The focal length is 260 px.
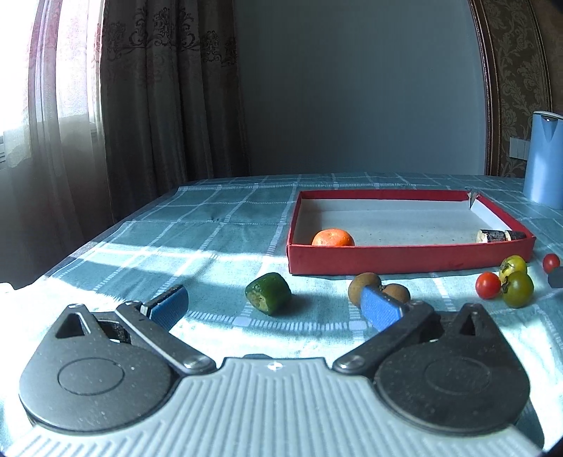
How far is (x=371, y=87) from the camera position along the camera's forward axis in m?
1.06

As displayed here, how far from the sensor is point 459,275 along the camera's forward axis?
8.69 inches

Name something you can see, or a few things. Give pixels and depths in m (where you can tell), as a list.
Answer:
- orange mandarin (332, 237): 0.258 m
- green cucumber chunk (268, 293): 0.201 m
- blue jug (543, 158)
- red tray (405, 258): 0.231 m

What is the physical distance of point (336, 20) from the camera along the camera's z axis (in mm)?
990

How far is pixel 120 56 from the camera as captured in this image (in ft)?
2.26

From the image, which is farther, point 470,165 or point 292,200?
point 470,165

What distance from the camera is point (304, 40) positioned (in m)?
1.09

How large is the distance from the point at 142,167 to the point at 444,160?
1.29 metres

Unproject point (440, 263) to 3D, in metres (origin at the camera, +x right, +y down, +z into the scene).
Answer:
(0.169, 0.042, 0.228)

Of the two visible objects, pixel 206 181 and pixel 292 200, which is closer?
pixel 292 200

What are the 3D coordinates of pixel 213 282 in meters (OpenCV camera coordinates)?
(-0.062, 0.060, 0.258)

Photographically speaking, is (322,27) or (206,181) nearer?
(206,181)

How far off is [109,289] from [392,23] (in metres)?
1.43

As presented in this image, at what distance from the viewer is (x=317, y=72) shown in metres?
1.14

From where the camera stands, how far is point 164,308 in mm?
112

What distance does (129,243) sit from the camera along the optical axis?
36.2cm

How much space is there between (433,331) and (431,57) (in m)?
1.32

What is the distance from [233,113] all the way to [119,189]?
29.32 inches
